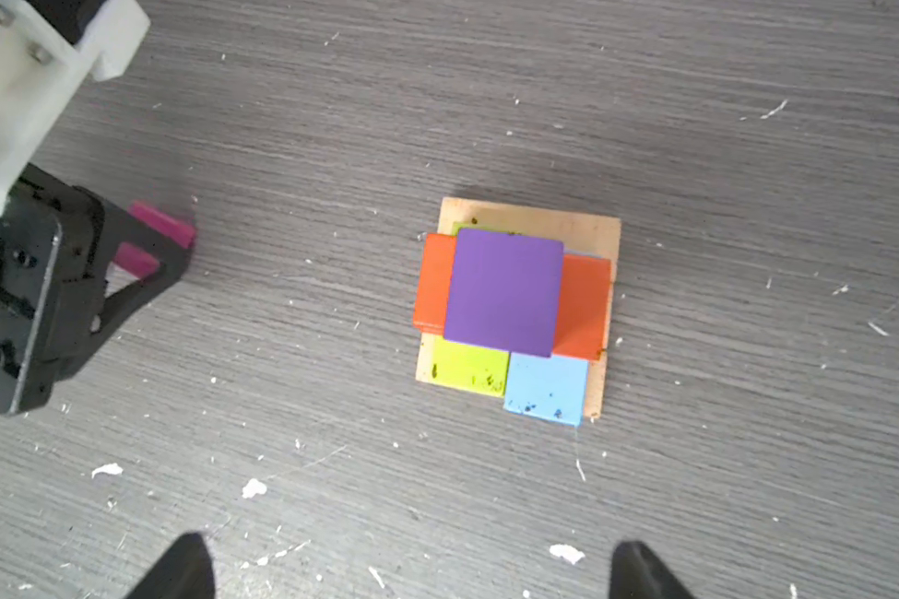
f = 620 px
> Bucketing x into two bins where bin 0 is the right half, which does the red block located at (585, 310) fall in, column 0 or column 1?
column 0
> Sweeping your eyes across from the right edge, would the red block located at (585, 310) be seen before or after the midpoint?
before
